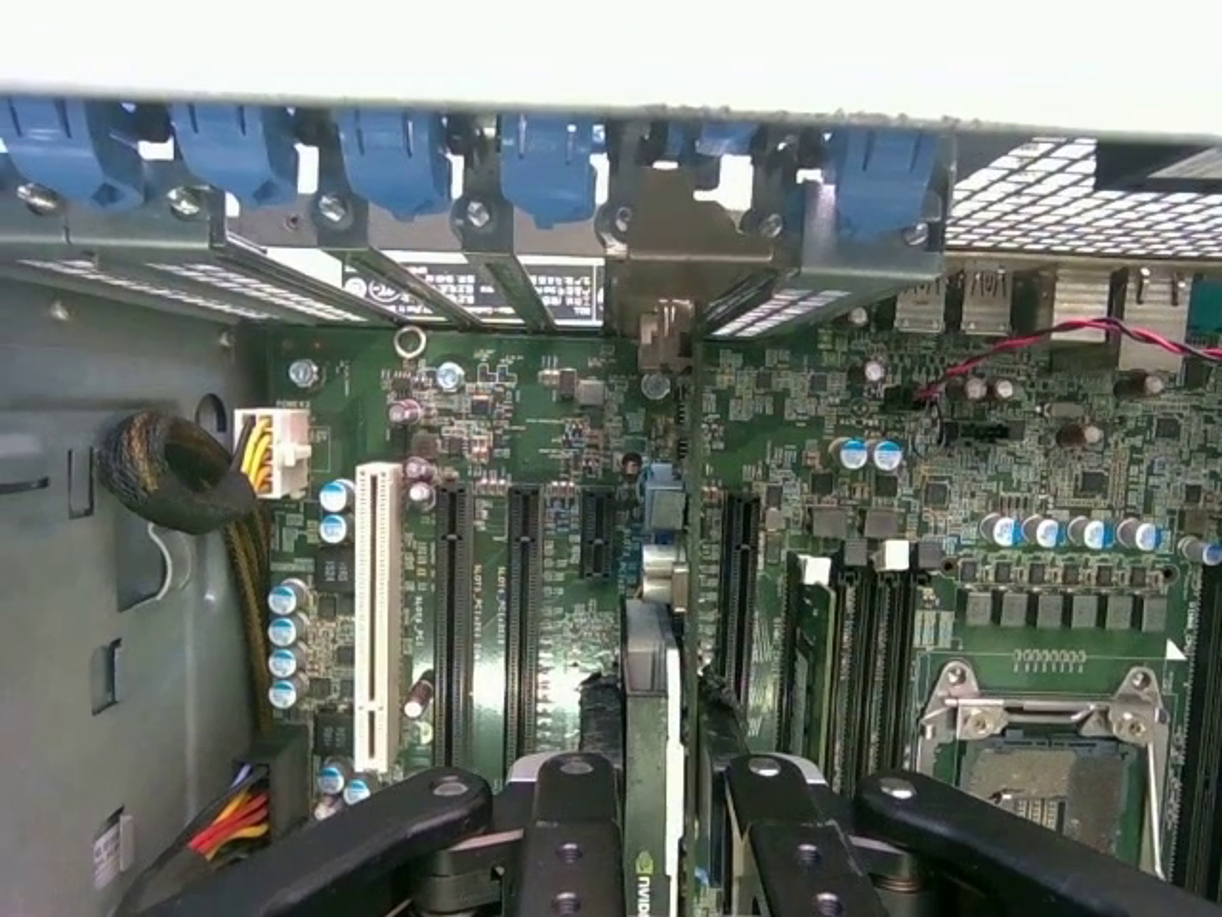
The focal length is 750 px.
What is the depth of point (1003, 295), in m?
0.199
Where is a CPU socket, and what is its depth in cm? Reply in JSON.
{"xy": [1041, 755], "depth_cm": 22.2}
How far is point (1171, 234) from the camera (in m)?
0.156
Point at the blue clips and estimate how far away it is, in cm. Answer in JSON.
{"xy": [401, 153], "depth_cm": 9.0}
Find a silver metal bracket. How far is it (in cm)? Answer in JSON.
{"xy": [671, 249], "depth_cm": 10.4}
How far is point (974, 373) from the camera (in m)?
0.211
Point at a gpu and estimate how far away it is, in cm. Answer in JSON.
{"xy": [650, 719], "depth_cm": 13.0}
